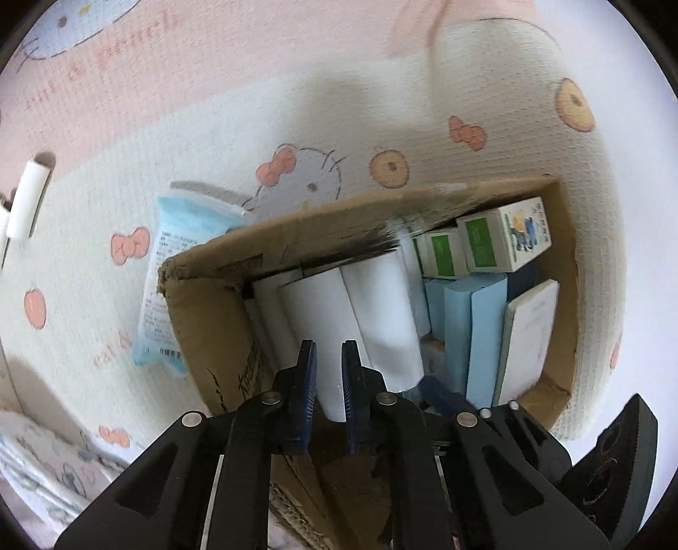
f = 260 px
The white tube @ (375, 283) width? A gripper closing on the white tube @ (375, 283) needs an opening of about 3.7 centimeters.
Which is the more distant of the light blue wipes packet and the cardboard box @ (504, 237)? In this photo, of the light blue wipes packet and the cardboard box @ (504, 237), the more distant one is the light blue wipes packet.
